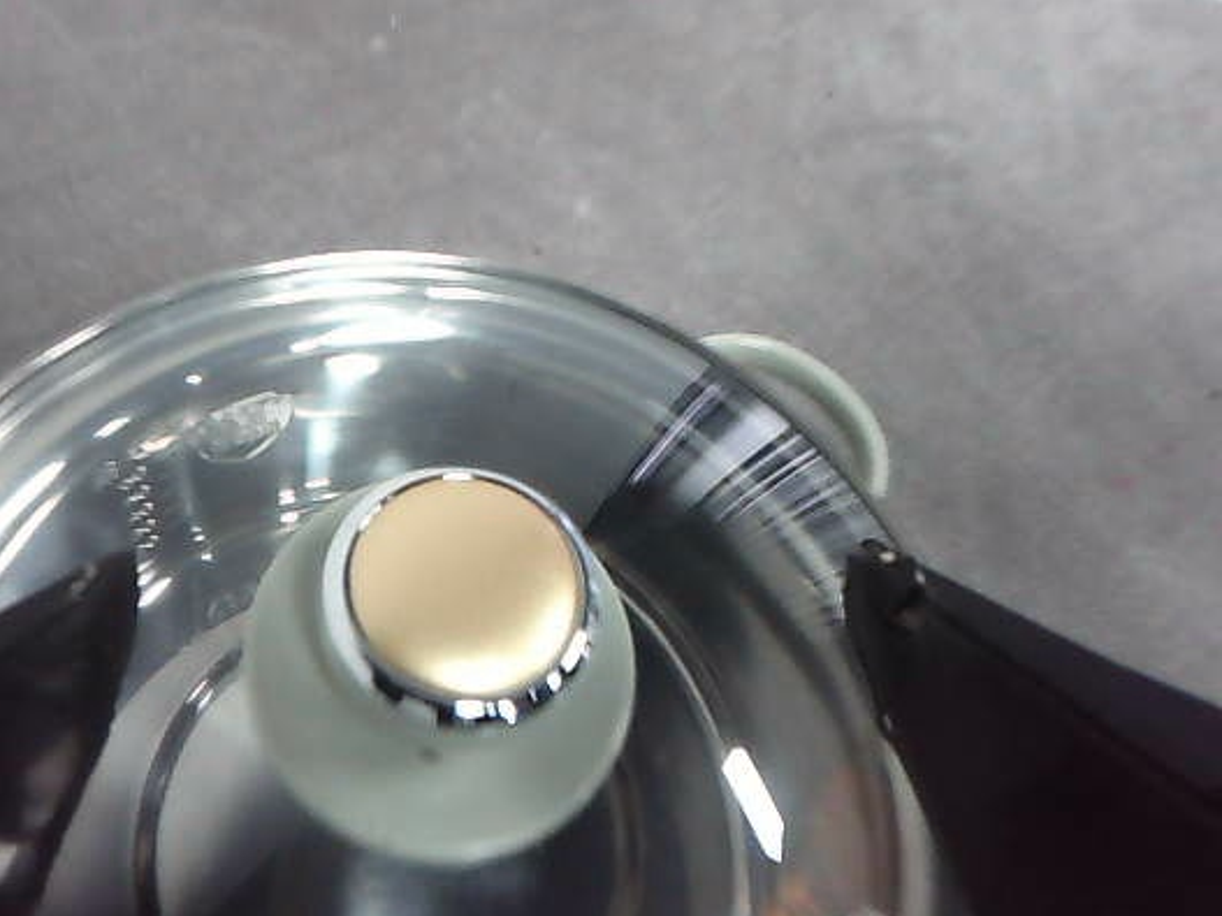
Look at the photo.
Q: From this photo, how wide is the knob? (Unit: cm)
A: Close to 6.8 centimetres.
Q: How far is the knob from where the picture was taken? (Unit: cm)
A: The camera is 17.2 centimetres from the knob.
